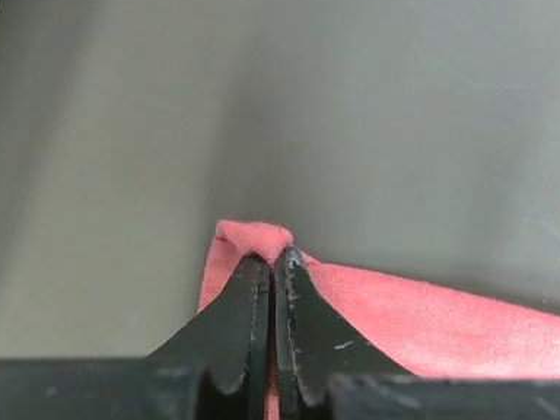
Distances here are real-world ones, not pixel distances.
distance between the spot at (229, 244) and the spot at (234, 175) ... 2 cm
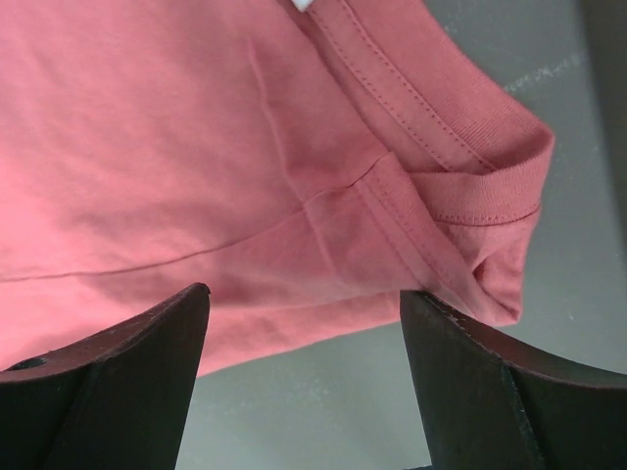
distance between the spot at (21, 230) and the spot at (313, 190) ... 13 cm
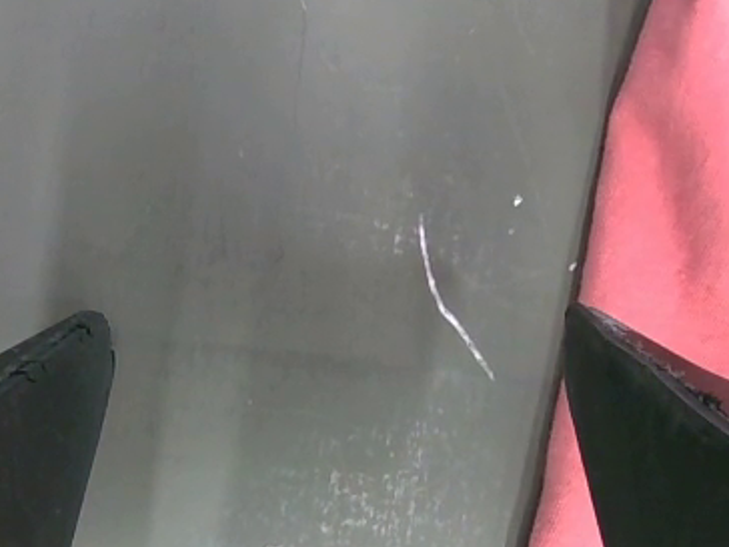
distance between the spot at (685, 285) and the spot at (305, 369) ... 9 cm
